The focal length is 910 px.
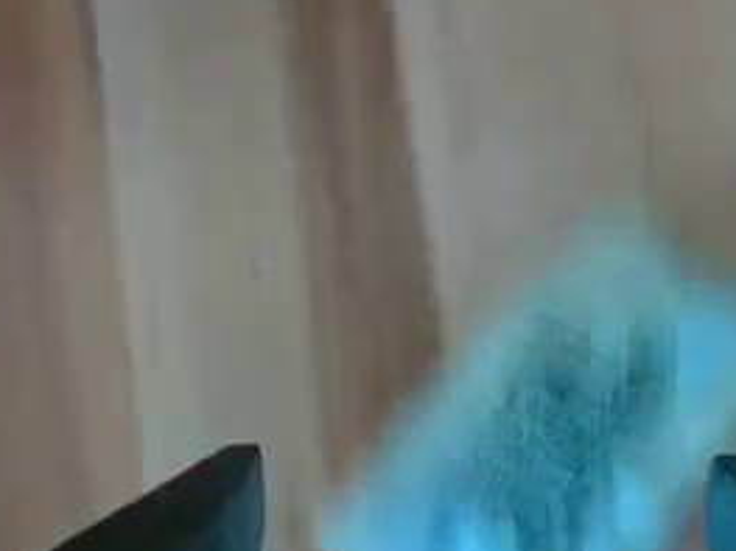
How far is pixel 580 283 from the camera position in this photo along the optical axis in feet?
0.396

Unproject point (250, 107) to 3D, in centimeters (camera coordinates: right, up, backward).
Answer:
(-1.6, 2.4, -13.2)

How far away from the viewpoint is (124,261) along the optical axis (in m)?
0.131

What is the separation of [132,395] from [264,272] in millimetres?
25

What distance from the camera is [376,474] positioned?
0.121 m

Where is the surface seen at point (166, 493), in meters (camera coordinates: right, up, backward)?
(-0.021, -0.023, -0.094)

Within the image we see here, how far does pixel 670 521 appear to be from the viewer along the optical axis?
11.3cm

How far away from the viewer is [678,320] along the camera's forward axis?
0.383ft

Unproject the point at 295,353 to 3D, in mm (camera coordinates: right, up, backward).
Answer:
(-10, -11, -125)

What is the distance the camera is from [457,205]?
12.6cm

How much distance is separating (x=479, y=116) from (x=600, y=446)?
48 mm

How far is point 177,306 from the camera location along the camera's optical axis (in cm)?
12.9

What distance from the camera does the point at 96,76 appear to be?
13.6 cm

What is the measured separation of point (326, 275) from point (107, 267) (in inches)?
1.23

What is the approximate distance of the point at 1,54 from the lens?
13.9 centimetres

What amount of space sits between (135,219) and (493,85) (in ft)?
0.177

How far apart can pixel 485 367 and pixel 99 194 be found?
0.198 ft
